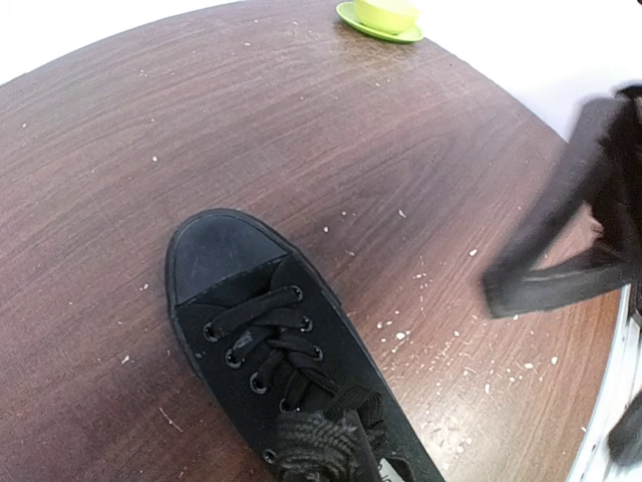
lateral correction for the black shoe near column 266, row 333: left
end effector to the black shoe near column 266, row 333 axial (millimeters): 56
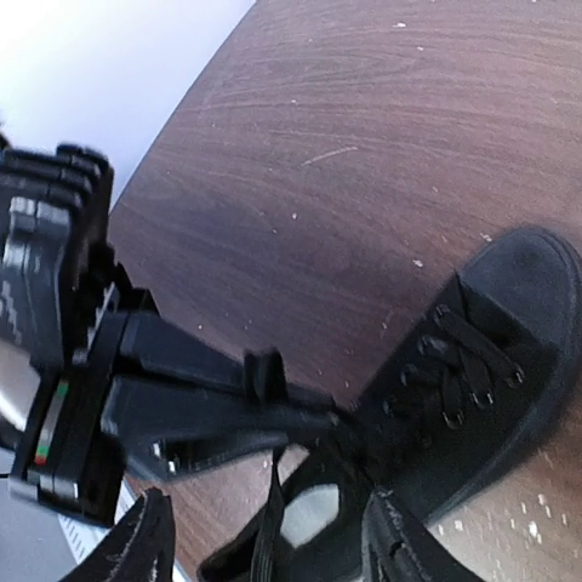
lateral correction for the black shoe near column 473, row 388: right
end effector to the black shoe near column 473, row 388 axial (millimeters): 66
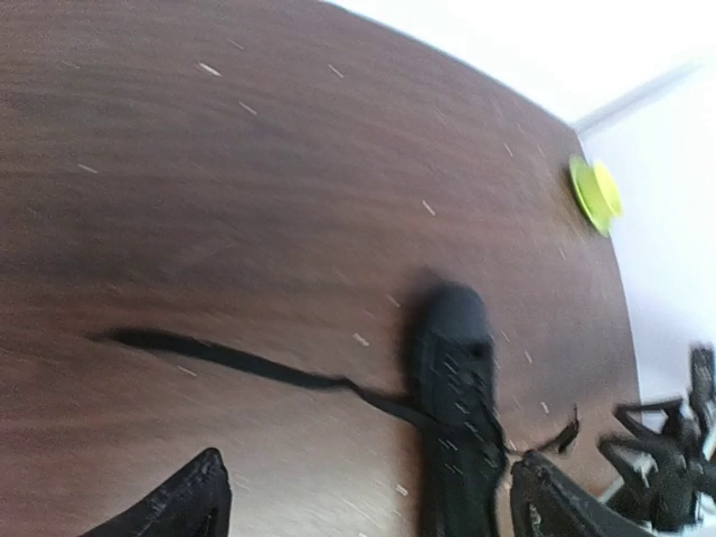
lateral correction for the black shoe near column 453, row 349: right
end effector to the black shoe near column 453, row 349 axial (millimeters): 176
